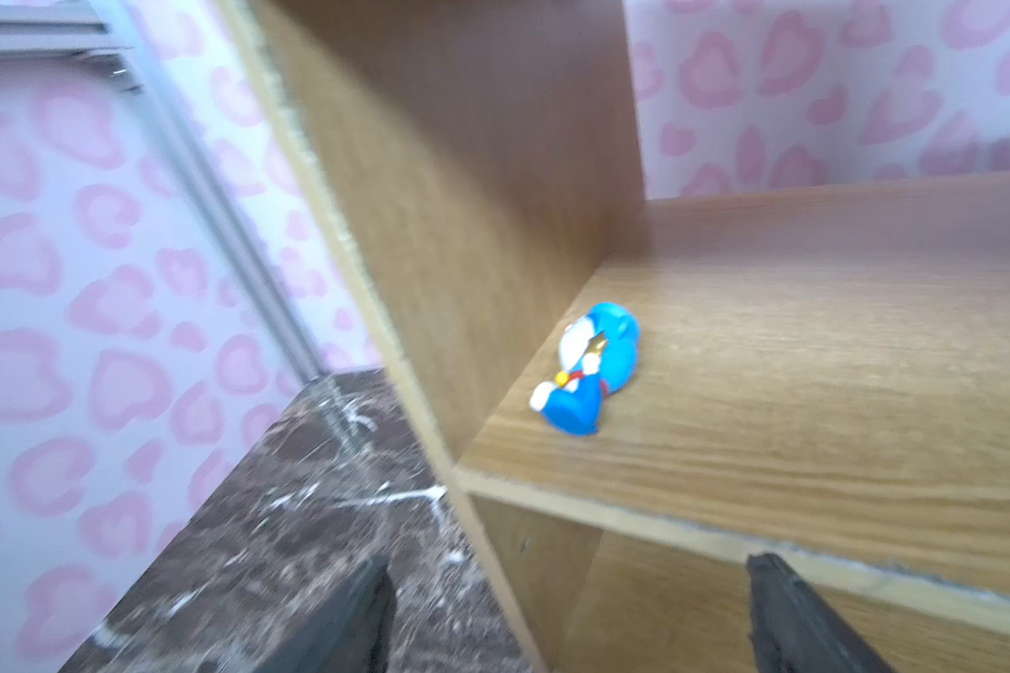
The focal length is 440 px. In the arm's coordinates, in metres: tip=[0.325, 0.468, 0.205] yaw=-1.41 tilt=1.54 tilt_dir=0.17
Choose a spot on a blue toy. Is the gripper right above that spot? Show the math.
Blue toy: at (591, 368)
Going straight down, the gripper lands at: (591, 635)
Error right in the picture ≈ 0.008 m
Error up in the picture ≈ 0.064 m
Picture right, in the arm's axes = (cos(yaw), sin(yaw)) = (cos(-1.41), sin(-1.41)) = (0.160, -0.987)
Picture up, in the arm's axes = (-sin(yaw), cos(yaw)) = (0.987, 0.160)
Move = error right · picture right + error up · picture up = 0.008 · (0.160, -0.987) + 0.064 · (0.987, 0.160) = (0.064, 0.002) m
New position = tip + move = (0.325, 0.468) + (0.064, 0.002) = (0.389, 0.470) m
Length of the move = √(0.064² + 0.002²) = 0.064 m
Lined up (within 0.02 m)? 0.064 ≥ 0.02, so no
